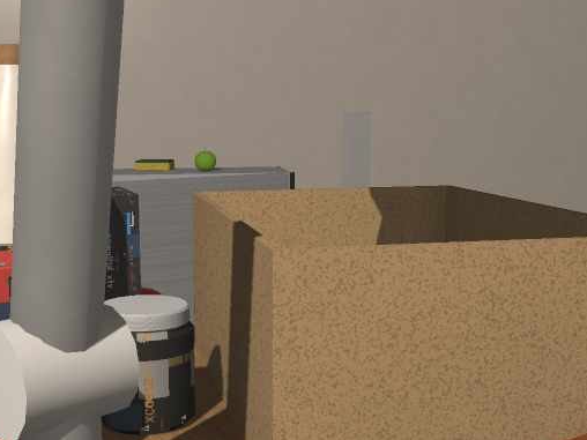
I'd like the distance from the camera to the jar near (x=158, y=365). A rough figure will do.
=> approximately 66 centimetres
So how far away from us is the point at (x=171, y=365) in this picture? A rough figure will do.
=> approximately 67 centimetres
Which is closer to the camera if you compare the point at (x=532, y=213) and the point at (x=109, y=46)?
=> the point at (x=109, y=46)
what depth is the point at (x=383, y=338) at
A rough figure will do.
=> approximately 56 centimetres
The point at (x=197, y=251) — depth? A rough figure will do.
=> approximately 90 centimetres
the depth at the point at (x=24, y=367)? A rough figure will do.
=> approximately 43 centimetres
